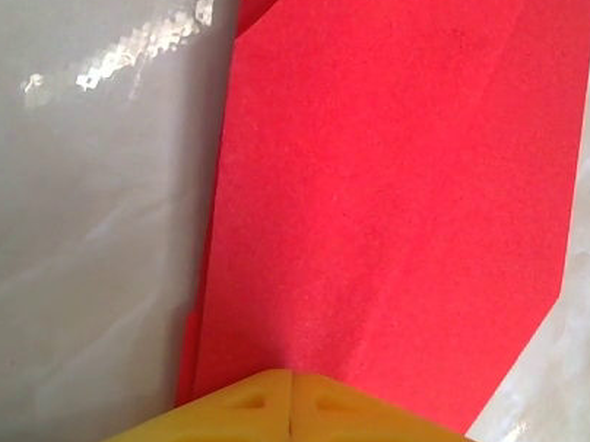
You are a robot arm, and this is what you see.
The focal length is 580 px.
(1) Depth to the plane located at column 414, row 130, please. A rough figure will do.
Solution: 4 inches
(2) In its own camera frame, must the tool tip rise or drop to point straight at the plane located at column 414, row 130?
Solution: Up
